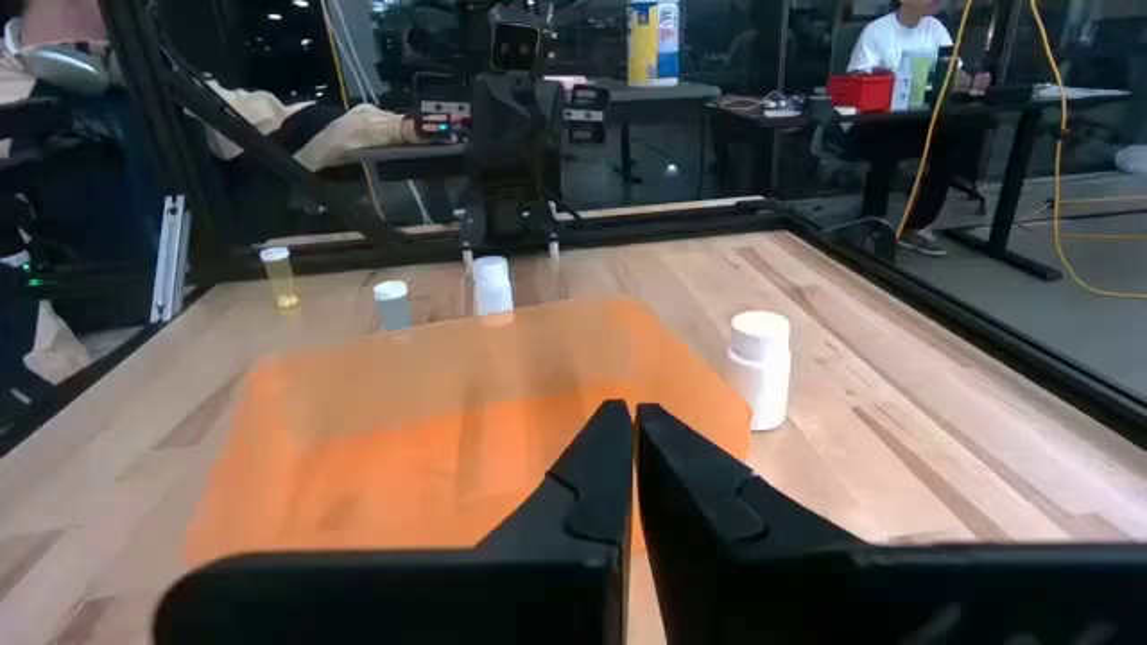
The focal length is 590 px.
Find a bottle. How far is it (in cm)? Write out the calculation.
Position in the image: (762, 330)
Edges: (759, 312), (759, 430)
Span in pixels = 430 − 312 = 118 px
Actual span ≈ 7.7 cm
Depth = focal length × actual span ÷ span in pixels = 590 × 7.7 ÷ 118 = 38.5 cm
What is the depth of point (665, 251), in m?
0.72
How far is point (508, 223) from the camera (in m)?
0.72
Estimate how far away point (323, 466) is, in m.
0.37
